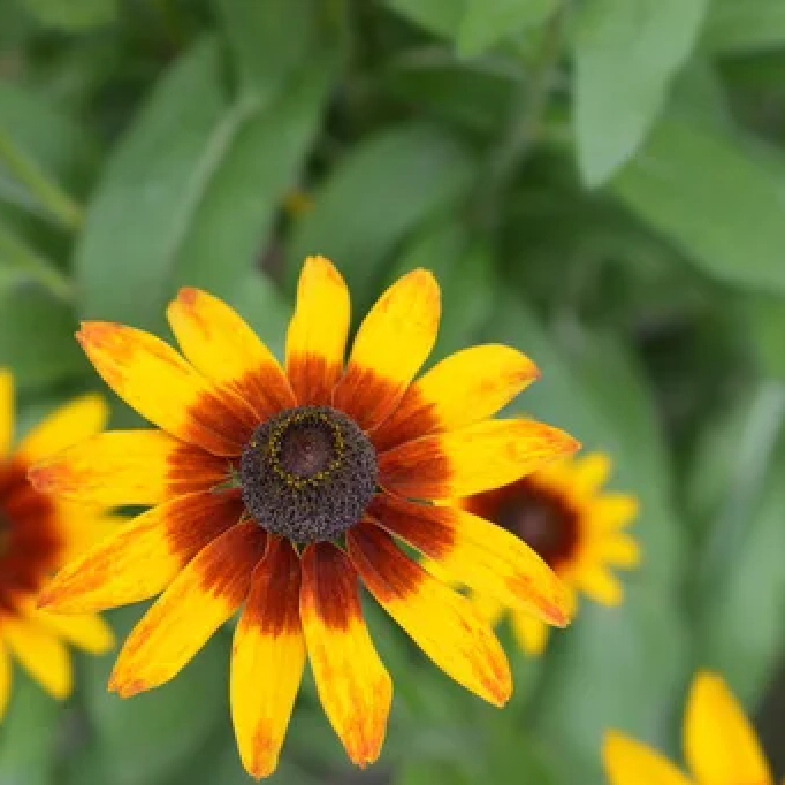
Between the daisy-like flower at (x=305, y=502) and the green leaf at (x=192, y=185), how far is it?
About 14.9 cm
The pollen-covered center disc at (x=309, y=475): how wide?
About 2.1 cm
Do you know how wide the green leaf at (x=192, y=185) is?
About 3.8 cm
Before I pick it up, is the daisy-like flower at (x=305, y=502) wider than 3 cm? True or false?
True
